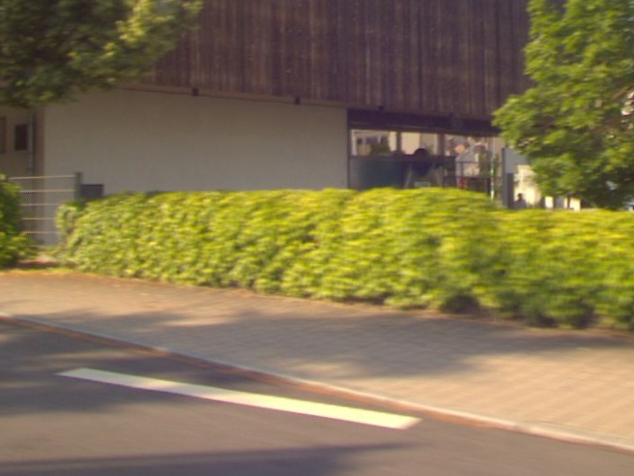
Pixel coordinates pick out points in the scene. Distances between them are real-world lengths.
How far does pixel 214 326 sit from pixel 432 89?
2463cm

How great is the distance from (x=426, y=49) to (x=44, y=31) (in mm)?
21472

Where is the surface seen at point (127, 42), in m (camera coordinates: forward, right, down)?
(11.59, -2.31, -2.30)

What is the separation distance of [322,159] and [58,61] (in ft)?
72.4

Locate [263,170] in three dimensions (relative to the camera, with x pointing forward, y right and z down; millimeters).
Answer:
(32368, -1811, -2207)

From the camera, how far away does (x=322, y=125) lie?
34225 mm

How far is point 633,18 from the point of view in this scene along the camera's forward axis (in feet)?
57.9

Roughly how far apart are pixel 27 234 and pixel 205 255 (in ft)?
16.8

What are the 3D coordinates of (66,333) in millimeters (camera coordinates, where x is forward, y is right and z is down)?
(8913, -2273, 819)

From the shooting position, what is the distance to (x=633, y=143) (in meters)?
17.7

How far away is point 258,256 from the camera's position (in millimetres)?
10570

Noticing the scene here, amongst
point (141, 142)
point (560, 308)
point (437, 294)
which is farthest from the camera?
point (141, 142)

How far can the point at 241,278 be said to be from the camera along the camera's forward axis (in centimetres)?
1072

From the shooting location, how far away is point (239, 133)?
31586mm

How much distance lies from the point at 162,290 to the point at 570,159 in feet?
32.3

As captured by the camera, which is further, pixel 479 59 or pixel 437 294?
pixel 479 59

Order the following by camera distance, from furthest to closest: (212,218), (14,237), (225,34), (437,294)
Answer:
(225,34) → (14,237) → (212,218) → (437,294)

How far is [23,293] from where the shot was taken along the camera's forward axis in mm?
11193

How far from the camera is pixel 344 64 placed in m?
29.3

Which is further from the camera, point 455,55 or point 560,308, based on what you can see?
point 455,55

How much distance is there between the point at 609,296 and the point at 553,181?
11.2 m

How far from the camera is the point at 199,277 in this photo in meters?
11.2

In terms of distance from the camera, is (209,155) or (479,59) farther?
(479,59)
